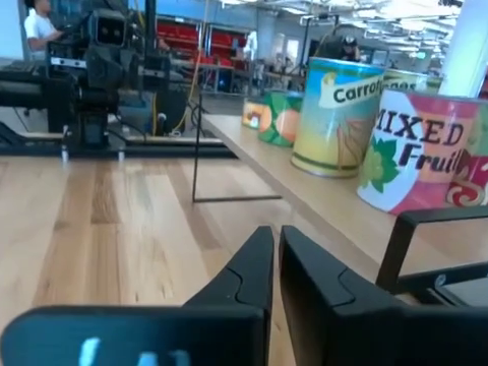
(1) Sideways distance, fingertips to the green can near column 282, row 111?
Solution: Best guess: 3 centimetres right.
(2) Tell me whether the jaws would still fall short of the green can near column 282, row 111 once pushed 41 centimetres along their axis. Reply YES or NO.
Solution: NO
